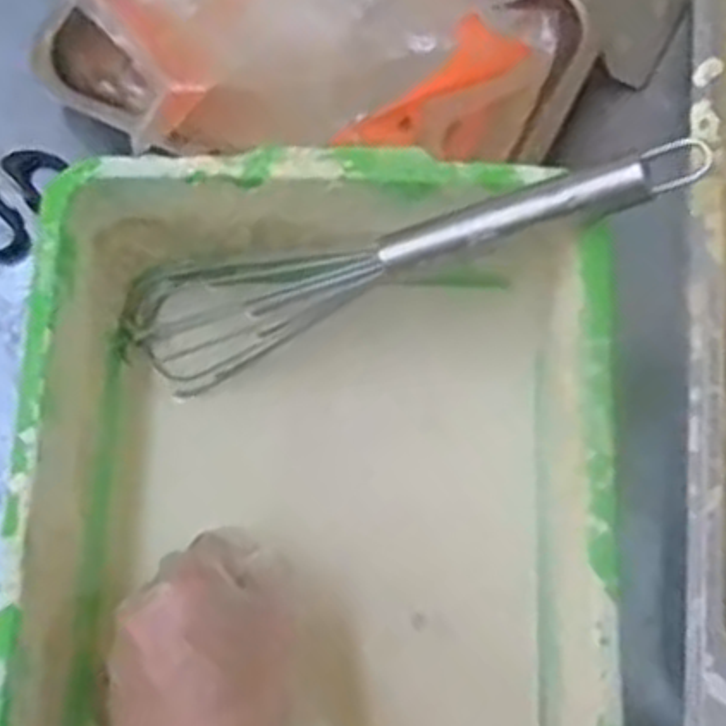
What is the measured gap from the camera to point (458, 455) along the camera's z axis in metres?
0.630

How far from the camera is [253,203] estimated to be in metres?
0.579

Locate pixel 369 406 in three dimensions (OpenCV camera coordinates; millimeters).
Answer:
(3, 24, 631)

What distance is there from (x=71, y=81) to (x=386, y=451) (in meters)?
0.291

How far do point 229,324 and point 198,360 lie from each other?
27mm

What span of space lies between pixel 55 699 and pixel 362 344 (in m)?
0.243

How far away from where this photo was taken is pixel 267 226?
1.943 ft

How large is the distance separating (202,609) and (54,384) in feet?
0.444

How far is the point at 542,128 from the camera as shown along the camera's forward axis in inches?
26.65

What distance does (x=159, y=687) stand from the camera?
0.475 m

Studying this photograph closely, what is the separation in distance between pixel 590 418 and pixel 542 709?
0.148 m

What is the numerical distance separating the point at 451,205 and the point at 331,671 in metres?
0.234

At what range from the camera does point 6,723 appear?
0.486 m

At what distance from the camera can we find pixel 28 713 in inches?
19.74

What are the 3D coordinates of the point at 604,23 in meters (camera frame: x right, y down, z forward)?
(0.141, -0.198, 0.693)

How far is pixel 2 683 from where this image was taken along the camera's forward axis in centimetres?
48.7

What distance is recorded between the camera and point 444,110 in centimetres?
67.1

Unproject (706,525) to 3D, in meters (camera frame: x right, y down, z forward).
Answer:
(0.143, 0.068, 0.486)
